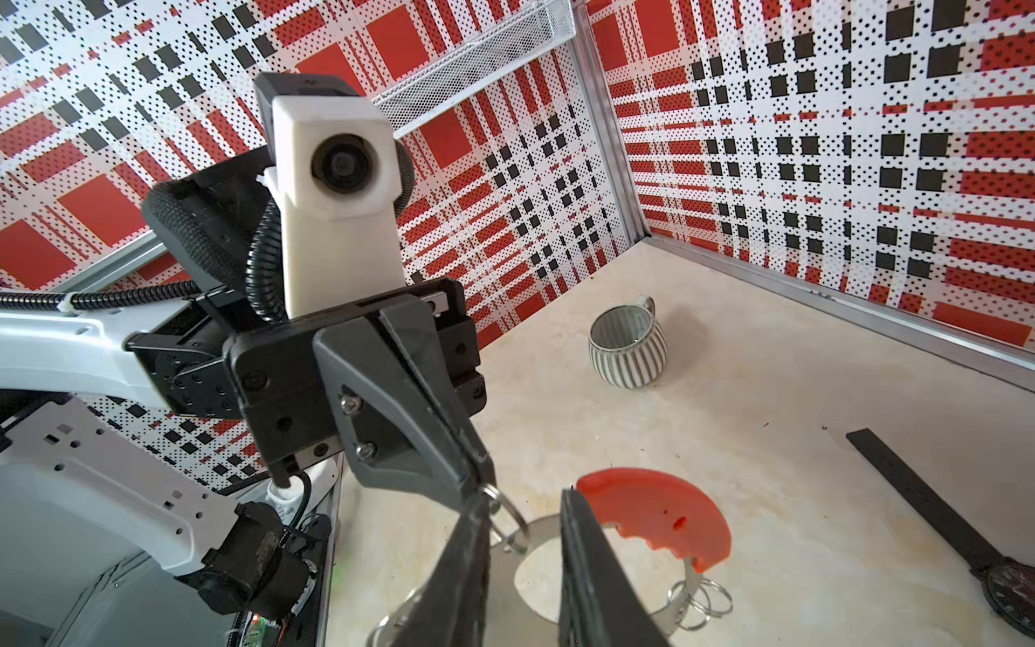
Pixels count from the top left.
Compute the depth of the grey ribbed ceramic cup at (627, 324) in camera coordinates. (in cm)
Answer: 51.1cm
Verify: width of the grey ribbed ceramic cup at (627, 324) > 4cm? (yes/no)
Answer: yes
